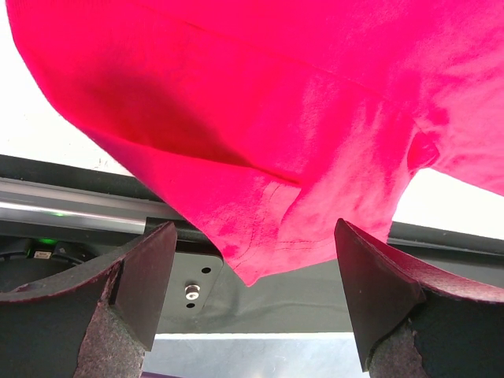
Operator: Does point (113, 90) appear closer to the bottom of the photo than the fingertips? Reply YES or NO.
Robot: NO.
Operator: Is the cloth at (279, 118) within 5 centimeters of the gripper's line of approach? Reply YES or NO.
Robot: YES.
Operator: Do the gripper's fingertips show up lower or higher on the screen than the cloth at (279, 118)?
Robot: Lower.
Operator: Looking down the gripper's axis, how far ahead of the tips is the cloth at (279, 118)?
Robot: Around 4 centimeters.
